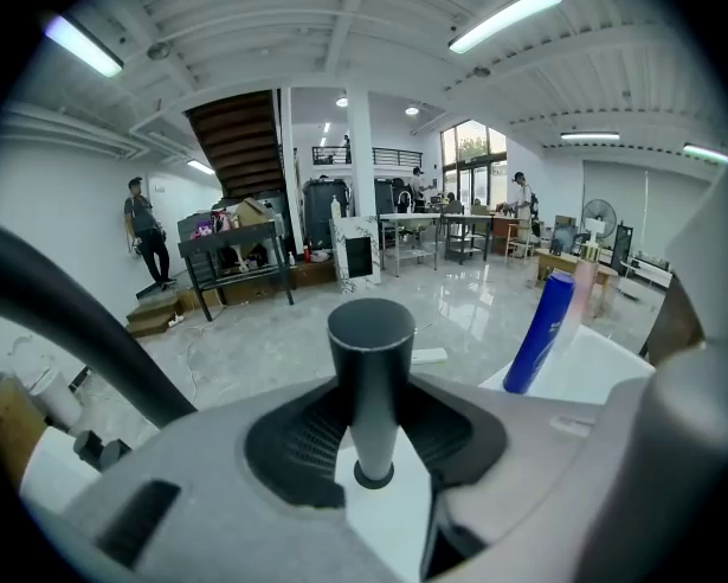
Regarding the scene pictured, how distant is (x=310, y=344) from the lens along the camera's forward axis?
1.242m

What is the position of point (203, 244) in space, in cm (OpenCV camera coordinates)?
(-151.5, -43.6, 132.3)

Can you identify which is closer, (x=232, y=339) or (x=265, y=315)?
(x=232, y=339)

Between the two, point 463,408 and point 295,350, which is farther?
point 295,350

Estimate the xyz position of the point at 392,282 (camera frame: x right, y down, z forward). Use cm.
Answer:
(35.4, -11.1, 220.0)

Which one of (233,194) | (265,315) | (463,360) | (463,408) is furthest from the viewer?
(233,194)

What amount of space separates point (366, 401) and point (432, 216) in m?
2.598

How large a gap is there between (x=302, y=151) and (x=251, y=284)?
2578mm

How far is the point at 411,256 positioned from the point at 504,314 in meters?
1.392

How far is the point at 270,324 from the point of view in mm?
1504

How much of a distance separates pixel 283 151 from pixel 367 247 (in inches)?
65.46

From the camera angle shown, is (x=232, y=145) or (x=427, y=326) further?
(x=232, y=145)

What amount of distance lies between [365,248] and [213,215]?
6.326ft

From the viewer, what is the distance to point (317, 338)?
1302 mm

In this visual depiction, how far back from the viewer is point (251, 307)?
71.74 inches

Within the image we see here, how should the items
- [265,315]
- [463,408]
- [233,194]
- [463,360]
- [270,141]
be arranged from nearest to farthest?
1. [463,408]
2. [463,360]
3. [265,315]
4. [270,141]
5. [233,194]

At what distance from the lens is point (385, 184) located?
2.419 meters

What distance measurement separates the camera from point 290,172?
6.384ft

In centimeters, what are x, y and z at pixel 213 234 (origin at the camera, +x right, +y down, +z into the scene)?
(-138.8, -52.7, 132.6)

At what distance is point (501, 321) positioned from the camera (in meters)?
1.259

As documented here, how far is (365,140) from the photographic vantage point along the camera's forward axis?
181.8 cm

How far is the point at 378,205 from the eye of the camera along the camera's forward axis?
248.2 centimetres

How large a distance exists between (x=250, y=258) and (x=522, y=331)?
2.945 meters
